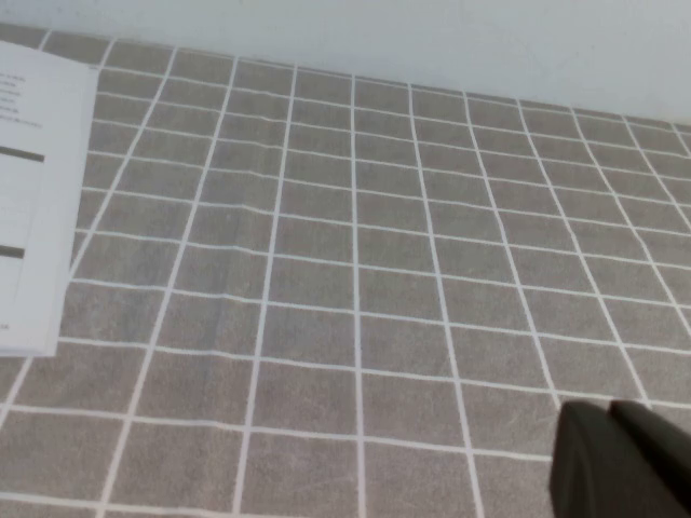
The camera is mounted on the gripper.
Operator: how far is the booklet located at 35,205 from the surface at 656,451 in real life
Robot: 0.344 m
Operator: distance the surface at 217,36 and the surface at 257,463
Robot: 0.395 m
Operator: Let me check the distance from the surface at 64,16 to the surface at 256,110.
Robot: 0.187 m
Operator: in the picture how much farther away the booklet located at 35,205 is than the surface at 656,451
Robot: 0.264 m
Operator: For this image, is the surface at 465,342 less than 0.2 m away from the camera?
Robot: no
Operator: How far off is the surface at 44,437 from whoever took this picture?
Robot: 0.259 m
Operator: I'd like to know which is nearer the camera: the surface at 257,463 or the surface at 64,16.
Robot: the surface at 257,463
